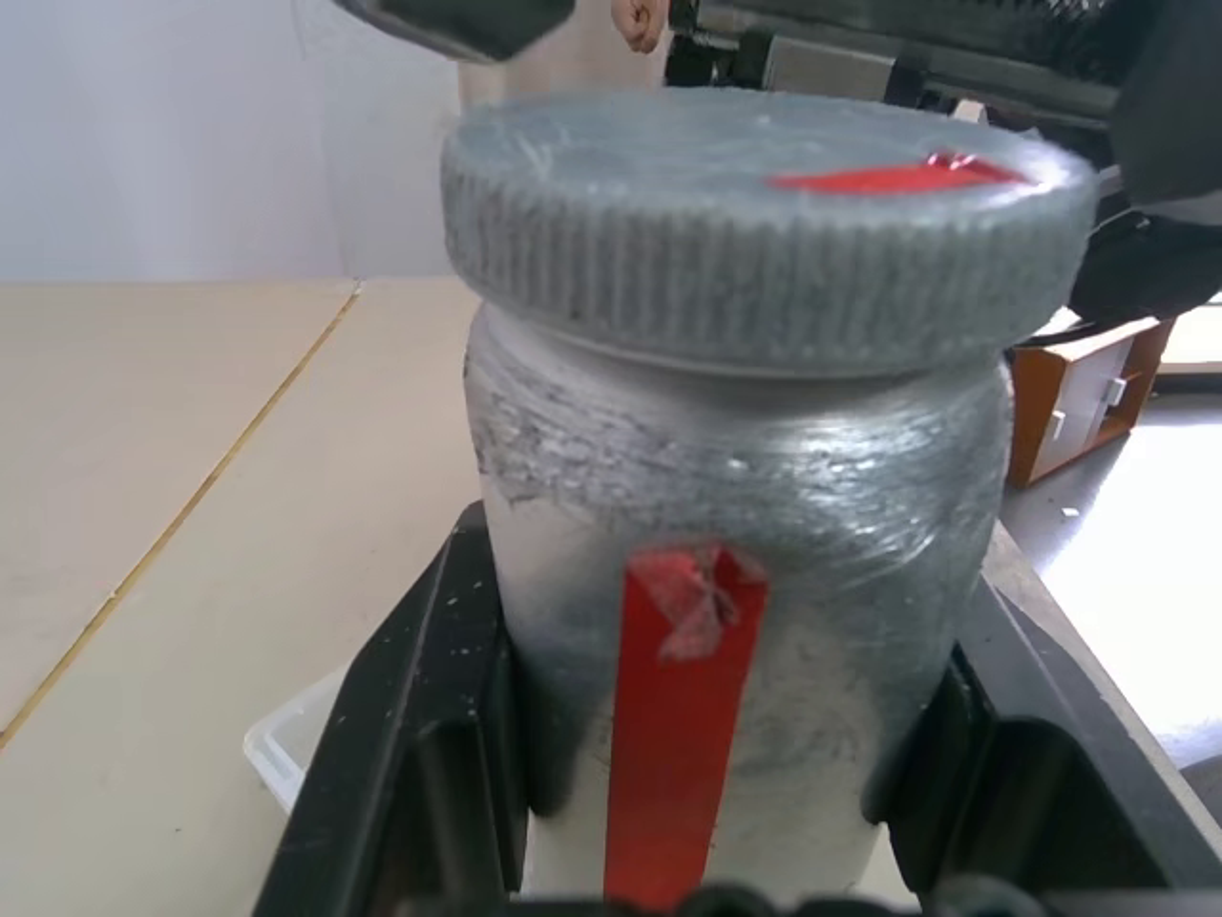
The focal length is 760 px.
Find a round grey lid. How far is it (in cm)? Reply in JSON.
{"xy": [701, 228], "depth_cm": 4.9}
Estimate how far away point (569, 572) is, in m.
0.058
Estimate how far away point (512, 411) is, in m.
0.057
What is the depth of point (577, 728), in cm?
6.4
